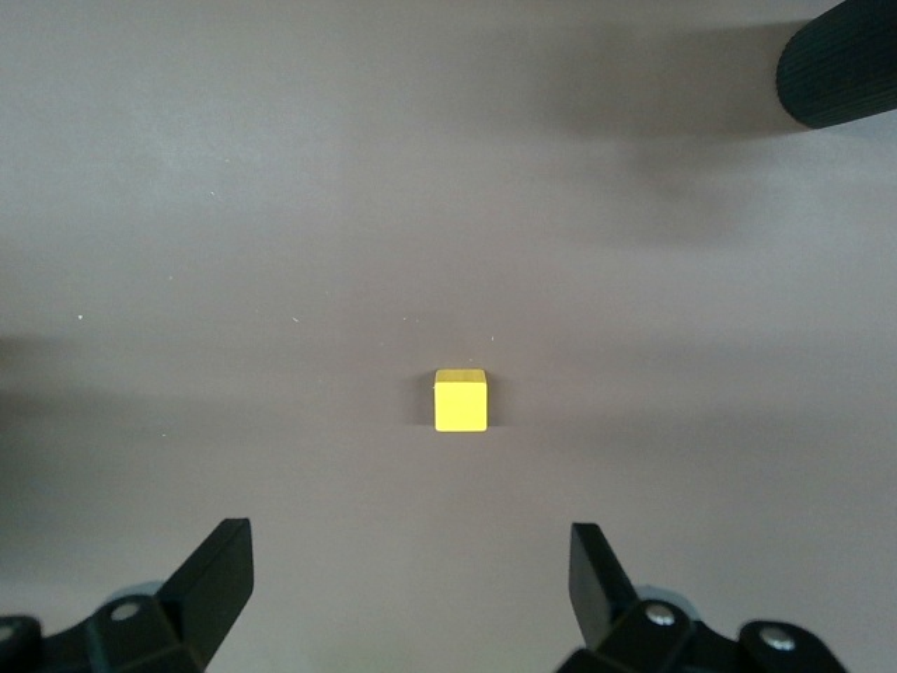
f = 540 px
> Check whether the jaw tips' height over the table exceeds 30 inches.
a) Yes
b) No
b
